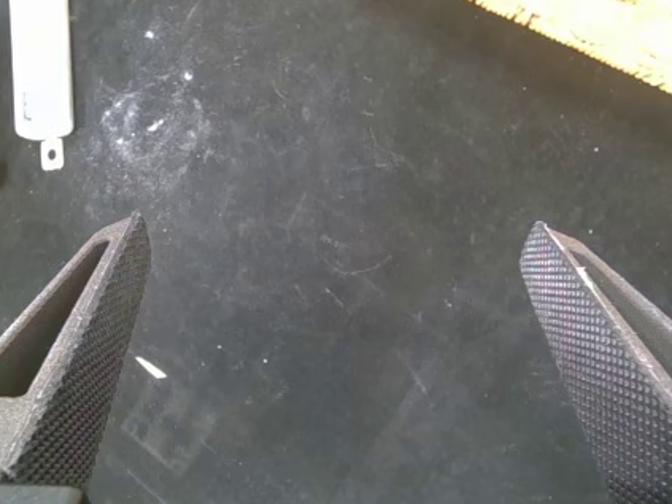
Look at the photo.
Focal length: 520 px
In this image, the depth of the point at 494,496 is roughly 10.6 inches.
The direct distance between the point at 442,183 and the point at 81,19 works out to 10.0 inches.
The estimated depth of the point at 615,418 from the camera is 3.5 inches.
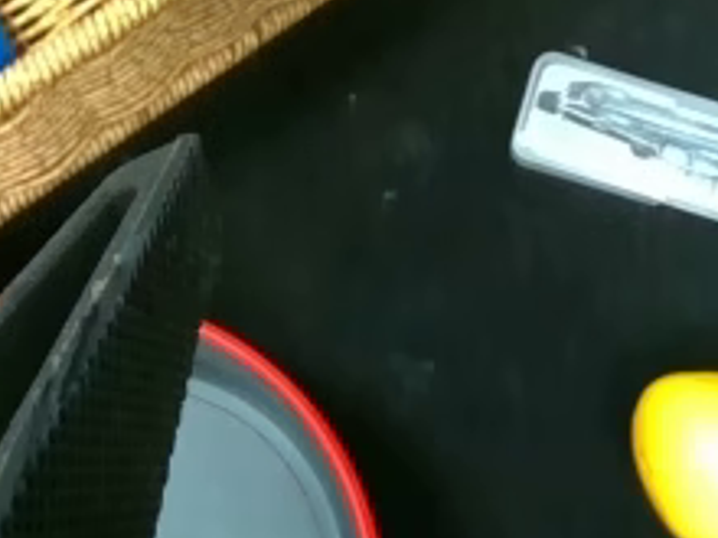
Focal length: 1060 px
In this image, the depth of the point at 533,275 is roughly 12.6 inches.
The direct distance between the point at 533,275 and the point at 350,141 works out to 2.8 inches.
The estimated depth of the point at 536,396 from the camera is 12.3 inches.
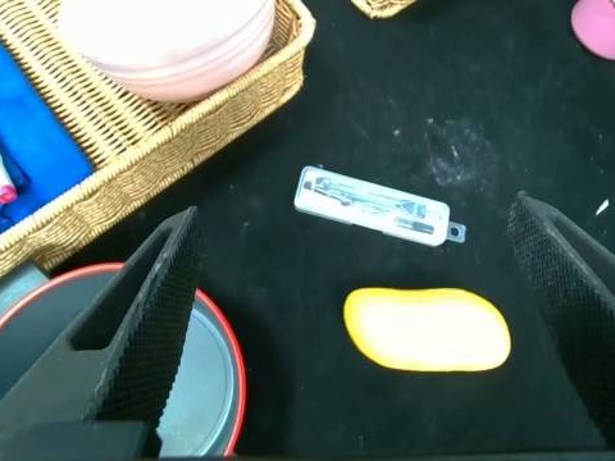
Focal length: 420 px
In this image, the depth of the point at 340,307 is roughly 12.4 inches.
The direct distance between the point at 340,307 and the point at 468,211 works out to 5.5 inches.
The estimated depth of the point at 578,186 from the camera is 14.7 inches.
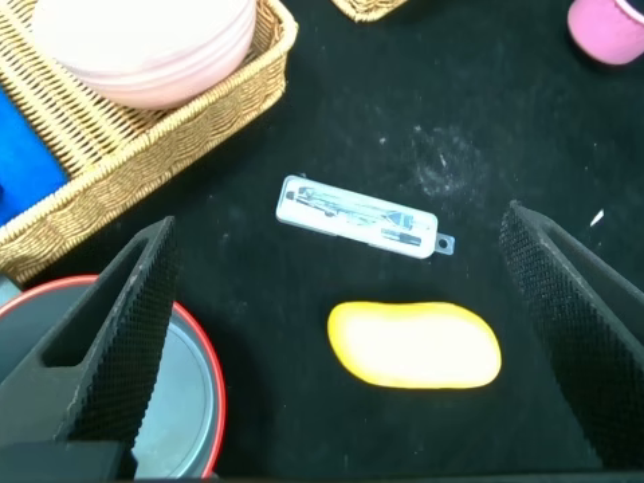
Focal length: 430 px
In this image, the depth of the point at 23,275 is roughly 11.0 inches.
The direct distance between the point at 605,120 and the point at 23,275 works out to 20.3 inches.
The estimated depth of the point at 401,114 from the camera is 15.1 inches.
